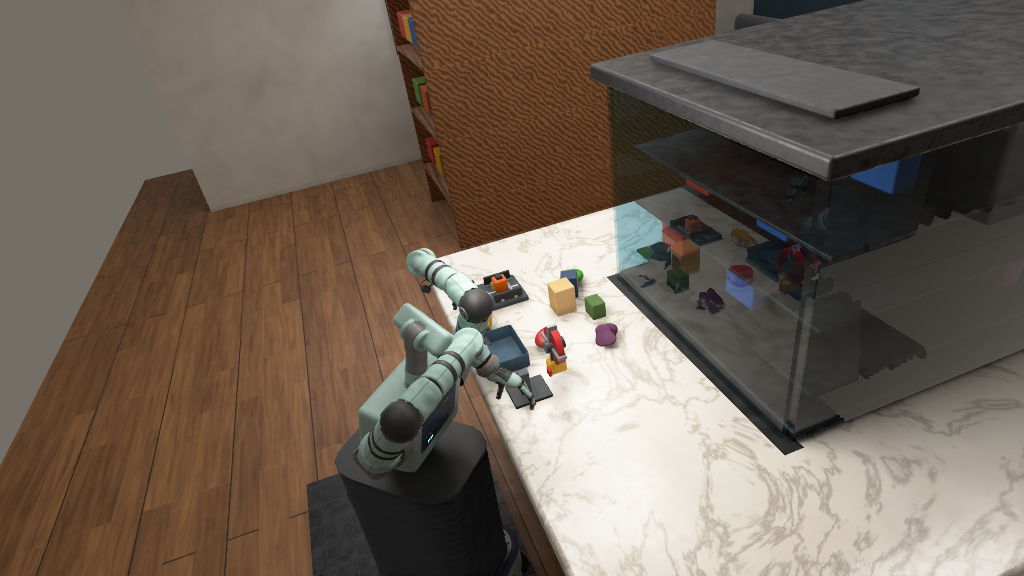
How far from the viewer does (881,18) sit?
1895 millimetres

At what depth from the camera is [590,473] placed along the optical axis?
1.57 meters

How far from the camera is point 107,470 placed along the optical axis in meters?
3.24

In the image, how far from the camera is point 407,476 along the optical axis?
6.068 ft

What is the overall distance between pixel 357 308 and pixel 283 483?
150.5 centimetres

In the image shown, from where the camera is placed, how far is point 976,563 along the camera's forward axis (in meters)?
1.25

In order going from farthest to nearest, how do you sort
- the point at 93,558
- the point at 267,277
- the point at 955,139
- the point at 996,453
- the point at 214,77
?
the point at 214,77 → the point at 267,277 → the point at 93,558 → the point at 996,453 → the point at 955,139

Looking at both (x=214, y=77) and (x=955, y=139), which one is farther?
(x=214, y=77)

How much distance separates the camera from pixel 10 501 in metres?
3.14

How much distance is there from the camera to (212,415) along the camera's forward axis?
3.50m

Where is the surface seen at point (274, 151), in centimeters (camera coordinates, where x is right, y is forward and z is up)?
(-238.3, 611.6, 137.0)

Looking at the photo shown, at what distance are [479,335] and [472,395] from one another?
1881 millimetres

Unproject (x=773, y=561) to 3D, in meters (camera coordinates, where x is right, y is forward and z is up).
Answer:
(0.562, 1.309, -0.587)

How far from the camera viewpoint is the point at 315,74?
5907 mm

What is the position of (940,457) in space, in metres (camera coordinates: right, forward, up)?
(1.032, 1.467, -0.408)

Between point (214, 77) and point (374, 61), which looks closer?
point (214, 77)

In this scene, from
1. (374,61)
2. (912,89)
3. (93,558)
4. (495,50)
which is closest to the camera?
(912,89)

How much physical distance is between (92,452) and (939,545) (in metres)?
3.86

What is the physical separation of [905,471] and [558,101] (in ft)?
11.69

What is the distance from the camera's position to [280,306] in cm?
442.1

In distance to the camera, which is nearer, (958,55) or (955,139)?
(955,139)

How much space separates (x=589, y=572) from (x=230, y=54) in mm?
5770

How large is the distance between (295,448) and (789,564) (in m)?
2.56
